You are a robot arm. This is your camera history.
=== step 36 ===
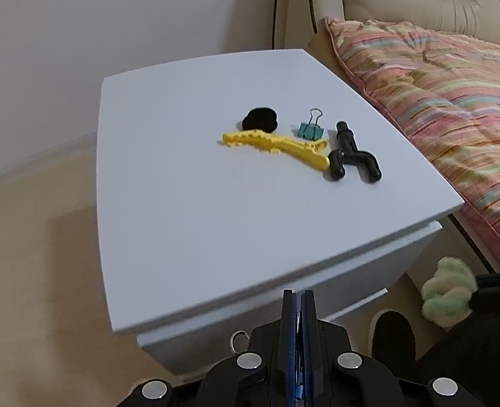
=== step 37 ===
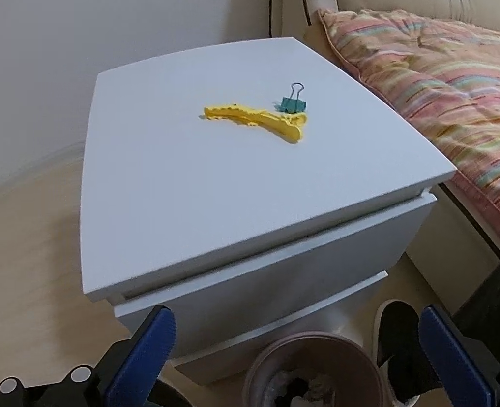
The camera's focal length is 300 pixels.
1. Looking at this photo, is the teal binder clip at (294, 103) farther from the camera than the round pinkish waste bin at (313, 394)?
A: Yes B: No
B
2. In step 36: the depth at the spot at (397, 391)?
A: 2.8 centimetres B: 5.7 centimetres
B
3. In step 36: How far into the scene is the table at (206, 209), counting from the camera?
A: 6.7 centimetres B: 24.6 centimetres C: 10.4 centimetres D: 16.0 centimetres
B
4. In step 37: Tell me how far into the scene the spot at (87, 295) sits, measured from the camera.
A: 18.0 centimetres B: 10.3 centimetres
A
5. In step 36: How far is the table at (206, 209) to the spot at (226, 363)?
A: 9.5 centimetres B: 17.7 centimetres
B
